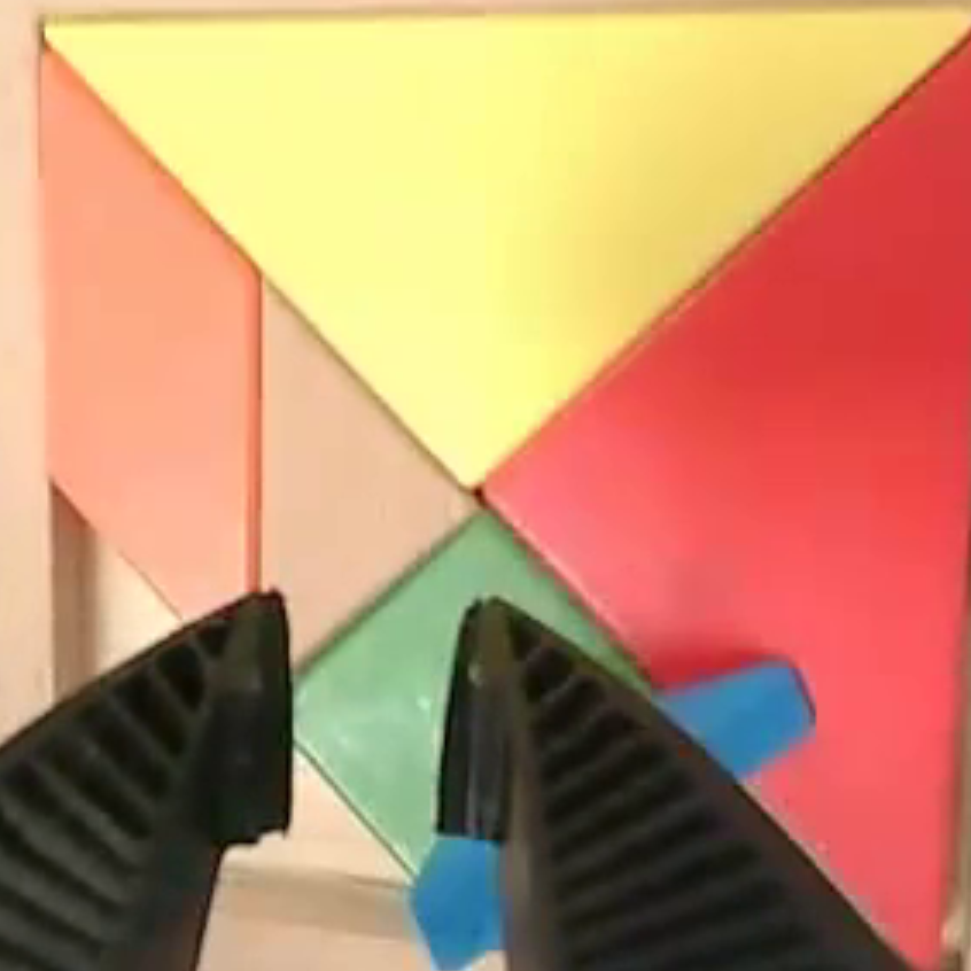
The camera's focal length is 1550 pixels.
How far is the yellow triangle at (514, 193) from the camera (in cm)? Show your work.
Real size ≈ 4.7 cm
Opposite edges: (512, 16), (518, 446)
Size in the image = √((518 − 512)² + (446 − 16)²) = 430 px
Depth = focal length × real size ÷ size in the image = 1550 × 4.7 ÷ 430 = 16.9 cm
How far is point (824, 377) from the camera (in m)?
0.163
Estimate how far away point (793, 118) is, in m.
0.161
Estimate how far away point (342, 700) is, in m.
0.181
